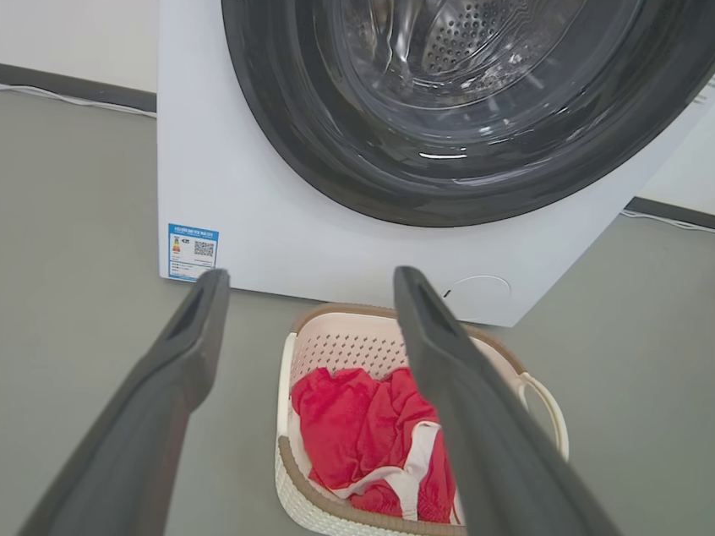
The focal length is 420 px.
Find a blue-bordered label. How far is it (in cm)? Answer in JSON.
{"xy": [193, 241], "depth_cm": 67.0}
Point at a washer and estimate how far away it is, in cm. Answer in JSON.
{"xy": [437, 84], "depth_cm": 52.1}
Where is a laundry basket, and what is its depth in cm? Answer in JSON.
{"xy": [346, 336], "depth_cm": 57.7}
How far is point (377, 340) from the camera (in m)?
0.582
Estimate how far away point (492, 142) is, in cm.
54.1
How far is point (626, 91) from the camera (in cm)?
46.4
